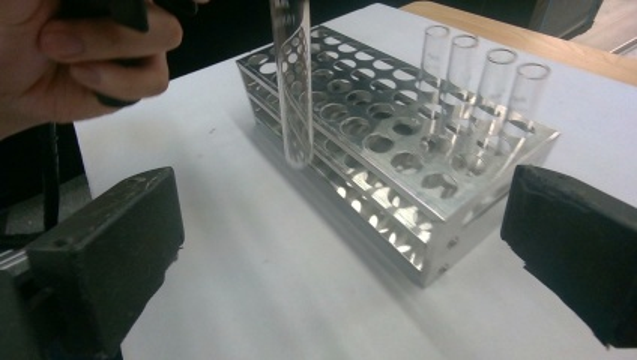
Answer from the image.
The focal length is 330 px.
* **deeper object, point (175, 299) vs point (431, 195):** point (175, 299)
* **deeper object, point (355, 24) vs the aluminium rack seen at (391, 150):** point (355, 24)
* **farther object (point (163, 237) | point (332, 282)):** point (332, 282)
